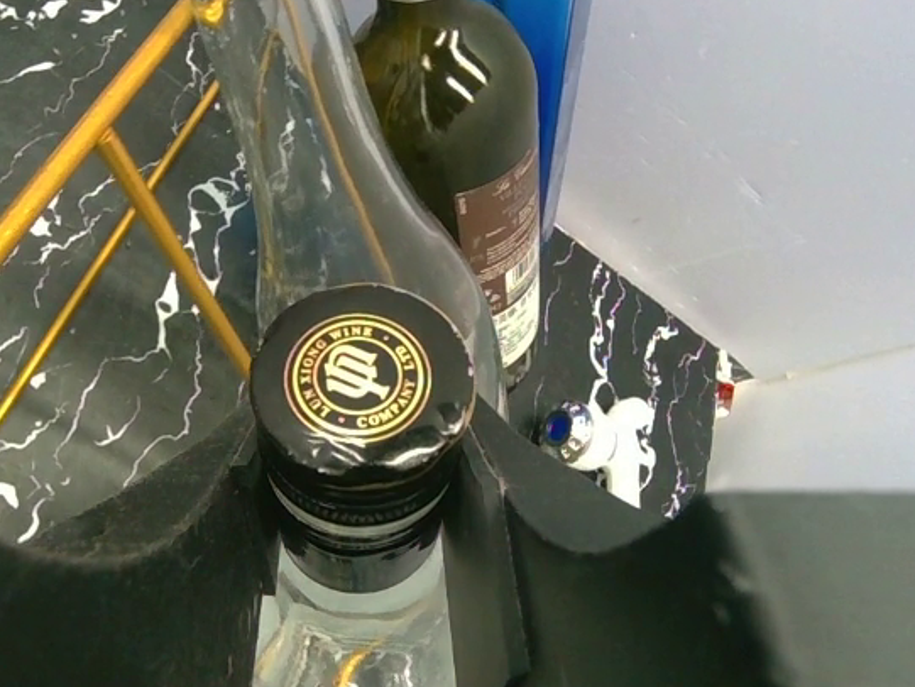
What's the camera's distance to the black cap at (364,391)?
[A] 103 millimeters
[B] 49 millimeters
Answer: A
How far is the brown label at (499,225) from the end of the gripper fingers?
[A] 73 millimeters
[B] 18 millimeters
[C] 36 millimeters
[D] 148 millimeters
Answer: D
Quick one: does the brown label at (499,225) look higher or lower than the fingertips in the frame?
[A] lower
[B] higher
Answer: B
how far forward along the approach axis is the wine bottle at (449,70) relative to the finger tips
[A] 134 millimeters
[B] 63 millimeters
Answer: A
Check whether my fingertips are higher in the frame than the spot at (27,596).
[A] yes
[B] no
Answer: A
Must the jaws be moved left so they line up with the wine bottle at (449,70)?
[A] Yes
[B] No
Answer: B
